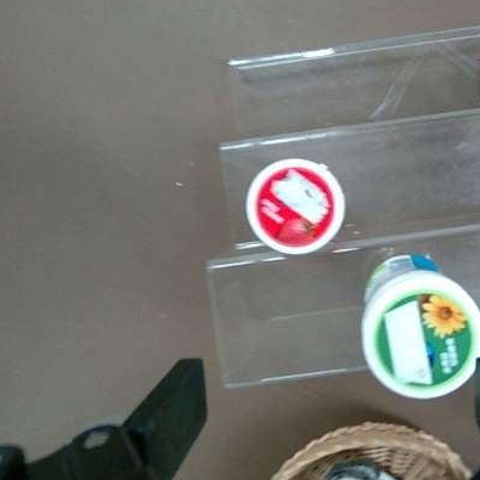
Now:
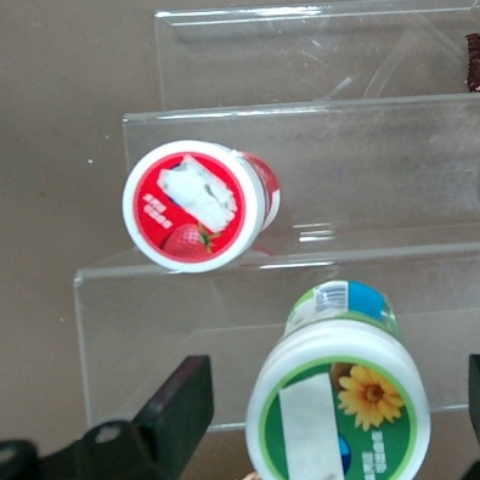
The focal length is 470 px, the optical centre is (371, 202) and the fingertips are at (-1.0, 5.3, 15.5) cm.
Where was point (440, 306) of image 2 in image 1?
[479, 270]
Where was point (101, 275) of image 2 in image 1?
[227, 262]
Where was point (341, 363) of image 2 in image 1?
[423, 294]
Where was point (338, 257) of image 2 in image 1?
[400, 238]
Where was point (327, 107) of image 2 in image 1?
[377, 126]
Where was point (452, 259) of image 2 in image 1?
out of view
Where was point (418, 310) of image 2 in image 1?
[463, 275]
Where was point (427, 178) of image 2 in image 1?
[458, 176]
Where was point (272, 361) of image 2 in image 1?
[377, 297]
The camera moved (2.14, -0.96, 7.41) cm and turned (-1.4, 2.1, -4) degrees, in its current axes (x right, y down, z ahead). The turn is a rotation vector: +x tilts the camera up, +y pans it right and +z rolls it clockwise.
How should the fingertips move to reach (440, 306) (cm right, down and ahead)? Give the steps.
In image 1: (479, 270)
Lens distortion: small
With the camera's turn undone = (479, 270) rotated by (1.4, -2.1, 4) degrees = (456, 265)
Disparity in y = 265 - 306 = -41 px
Pixels from centre = 265 - 202 = 63 px
Depth = (focal length * move down - pixels from centre * move ahead) / disparity = (470 * (-0.96) - 63 * 7.41) / (-41) = (-451.2 - 466.83) / (-41) = -918.03 / (-41) = 22.4 cm
Right of the camera = (x - centre x) * depth / focal length = (440 - 371) * 22.4 / 470 = 3.3 cm
Down from the camera = (y - centre y) * depth / focal length = (306 - 202) * 22.4 / 470 = 5.0 cm
Offset = (right, down, depth) - fingertips = (3.3, 5.0, 22.4) - (-1.0, 5.3, 15.5) = (4.3, -0.3, 6.9) cm
Would closing now pinch that exact spot? no
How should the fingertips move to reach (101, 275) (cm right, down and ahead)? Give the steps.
In image 1: (227, 262)
Lens distortion: small
With the camera's turn undone = (227, 262) rotated by (1.4, -2.1, 4) degrees = (205, 240)
Disparity in x = 205 - 101 = 104 px
Pixels from centre = 205 - 371 = -166 px
Depth = (focal length * move right - pixels from centre * move ahead) / disparity = (470 * 2.14 - (-166) * 7.41) / 104 = (1005.8 - (-1230.06)) / 104 = 2235.86 / 104 = 21.5 cm
Right of the camera ~ -12.5 cm
Down from the camera ~ 3.4 cm
Offset = (right, down, depth) - fingertips = (-12.5, 3.4, 21.5) - (-1.0, 5.3, 15.5) = (-11.5, -1.9, 6.0) cm
Would closing now pinch that exact spot? no
